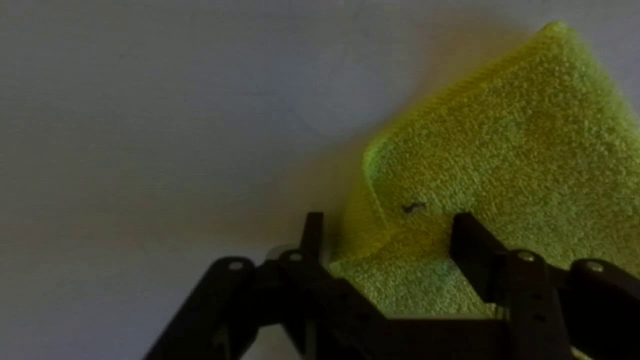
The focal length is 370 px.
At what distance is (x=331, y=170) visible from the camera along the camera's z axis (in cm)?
16.0

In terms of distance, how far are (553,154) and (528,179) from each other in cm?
1.4

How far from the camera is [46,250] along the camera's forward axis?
16.3cm

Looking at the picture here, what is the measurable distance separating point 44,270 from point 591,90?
244 millimetres

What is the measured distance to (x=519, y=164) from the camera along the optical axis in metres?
0.153

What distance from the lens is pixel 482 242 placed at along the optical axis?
136 mm

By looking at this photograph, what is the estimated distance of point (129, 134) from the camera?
15.1 cm

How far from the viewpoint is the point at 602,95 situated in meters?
0.145

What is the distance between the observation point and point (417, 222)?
159 millimetres

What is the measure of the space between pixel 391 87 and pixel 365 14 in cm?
3.0

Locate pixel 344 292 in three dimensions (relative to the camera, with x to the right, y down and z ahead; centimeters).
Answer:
(0.6, 2.9, 9.7)

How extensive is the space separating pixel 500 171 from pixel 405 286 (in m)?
0.065

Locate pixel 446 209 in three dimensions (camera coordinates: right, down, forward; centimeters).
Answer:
(5.4, 1.2, 15.7)

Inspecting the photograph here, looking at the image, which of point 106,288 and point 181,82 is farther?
point 106,288

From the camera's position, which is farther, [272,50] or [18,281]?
[18,281]

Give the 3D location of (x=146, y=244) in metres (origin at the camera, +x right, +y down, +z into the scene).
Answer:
(-0.078, 0.028, 0.164)

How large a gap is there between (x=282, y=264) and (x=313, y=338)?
0.027 meters

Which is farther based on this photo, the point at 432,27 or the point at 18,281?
the point at 18,281

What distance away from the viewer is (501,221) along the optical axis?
15.8 centimetres

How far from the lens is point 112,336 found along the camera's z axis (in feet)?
0.579

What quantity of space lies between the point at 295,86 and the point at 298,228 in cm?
6.2
